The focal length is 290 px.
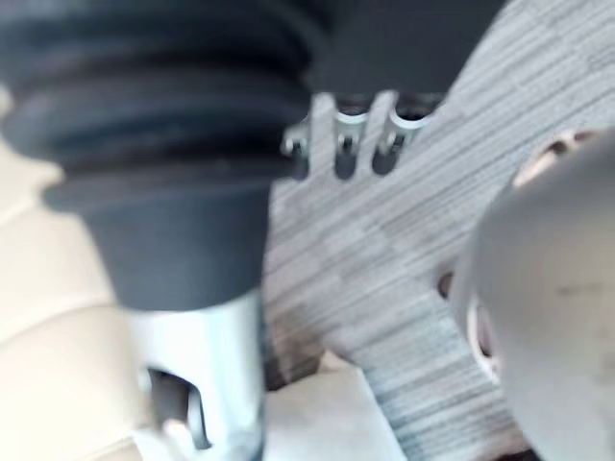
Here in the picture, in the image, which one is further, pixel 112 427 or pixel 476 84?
pixel 476 84

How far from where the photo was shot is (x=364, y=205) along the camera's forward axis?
25.43 inches

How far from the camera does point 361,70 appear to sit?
2.49 inches

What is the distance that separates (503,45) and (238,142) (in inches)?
31.44

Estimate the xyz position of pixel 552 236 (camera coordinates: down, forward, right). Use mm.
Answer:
(-1, 94, 83)

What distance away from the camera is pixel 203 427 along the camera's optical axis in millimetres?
104

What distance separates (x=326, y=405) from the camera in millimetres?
435

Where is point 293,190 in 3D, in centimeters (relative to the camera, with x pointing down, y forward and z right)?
(-12.8, 73.3, -1.5)

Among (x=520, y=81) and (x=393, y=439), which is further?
(x=520, y=81)

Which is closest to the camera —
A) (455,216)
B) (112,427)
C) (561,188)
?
(561,188)

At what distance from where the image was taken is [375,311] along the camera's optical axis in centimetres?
58.5

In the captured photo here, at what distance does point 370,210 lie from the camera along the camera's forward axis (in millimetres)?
638

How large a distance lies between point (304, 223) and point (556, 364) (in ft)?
2.054

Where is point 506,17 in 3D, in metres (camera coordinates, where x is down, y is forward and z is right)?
(-0.474, 0.601, 0.441)

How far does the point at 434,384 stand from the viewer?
515 millimetres

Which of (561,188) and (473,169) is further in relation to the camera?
(473,169)

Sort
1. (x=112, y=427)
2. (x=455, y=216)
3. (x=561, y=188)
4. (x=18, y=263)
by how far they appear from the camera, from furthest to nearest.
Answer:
(x=455, y=216), (x=18, y=263), (x=112, y=427), (x=561, y=188)

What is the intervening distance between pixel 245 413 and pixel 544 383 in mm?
103

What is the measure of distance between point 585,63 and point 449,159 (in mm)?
291

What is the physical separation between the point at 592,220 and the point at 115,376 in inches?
18.18

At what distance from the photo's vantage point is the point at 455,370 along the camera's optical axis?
507 mm

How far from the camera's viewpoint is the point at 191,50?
0.042m

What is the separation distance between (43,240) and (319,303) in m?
0.498
